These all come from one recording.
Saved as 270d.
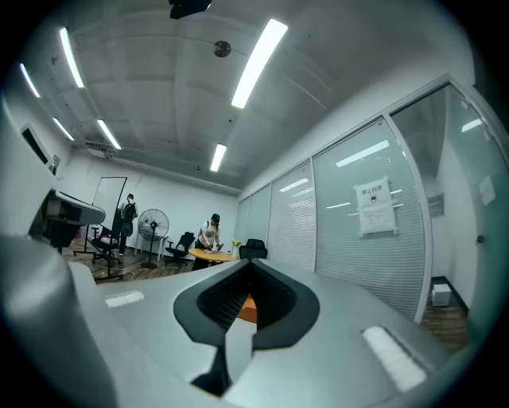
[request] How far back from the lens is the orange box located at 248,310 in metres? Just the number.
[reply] 0.45
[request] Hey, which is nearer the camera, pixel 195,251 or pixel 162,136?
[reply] pixel 195,251
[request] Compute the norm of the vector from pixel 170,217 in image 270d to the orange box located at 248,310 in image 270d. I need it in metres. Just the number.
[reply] 3.85
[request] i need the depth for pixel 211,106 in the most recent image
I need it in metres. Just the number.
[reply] 2.14
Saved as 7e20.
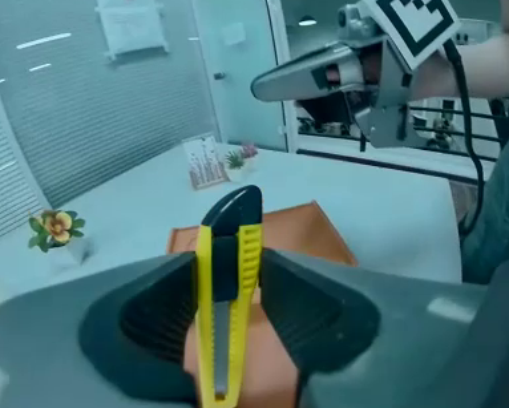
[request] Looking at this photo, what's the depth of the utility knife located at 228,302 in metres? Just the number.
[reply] 0.11
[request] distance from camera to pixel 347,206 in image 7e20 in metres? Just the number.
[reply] 0.41
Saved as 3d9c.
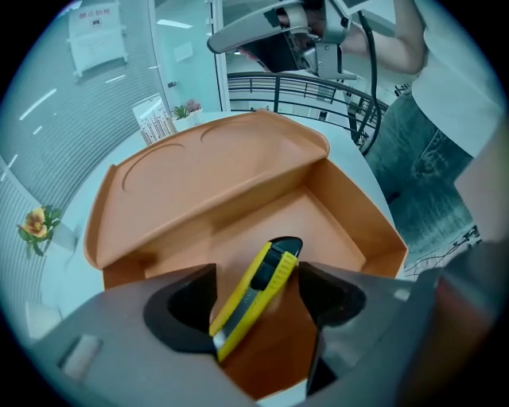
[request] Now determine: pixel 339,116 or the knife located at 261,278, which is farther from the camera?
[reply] pixel 339,116
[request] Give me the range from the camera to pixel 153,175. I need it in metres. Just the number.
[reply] 0.10
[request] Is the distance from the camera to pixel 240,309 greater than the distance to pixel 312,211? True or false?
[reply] false
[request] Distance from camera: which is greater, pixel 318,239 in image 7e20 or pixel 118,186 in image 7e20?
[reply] pixel 118,186 in image 7e20
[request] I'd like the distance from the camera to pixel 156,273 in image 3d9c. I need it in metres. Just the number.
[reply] 0.09
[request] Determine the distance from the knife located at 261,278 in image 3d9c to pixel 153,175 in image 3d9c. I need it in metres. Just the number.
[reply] 0.14
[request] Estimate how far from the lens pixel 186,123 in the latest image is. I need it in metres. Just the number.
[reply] 0.28
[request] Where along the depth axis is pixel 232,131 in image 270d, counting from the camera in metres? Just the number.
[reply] 2.71
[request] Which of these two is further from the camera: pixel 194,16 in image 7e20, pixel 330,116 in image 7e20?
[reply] pixel 194,16 in image 7e20
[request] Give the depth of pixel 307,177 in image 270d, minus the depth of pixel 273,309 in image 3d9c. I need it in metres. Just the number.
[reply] 1.53
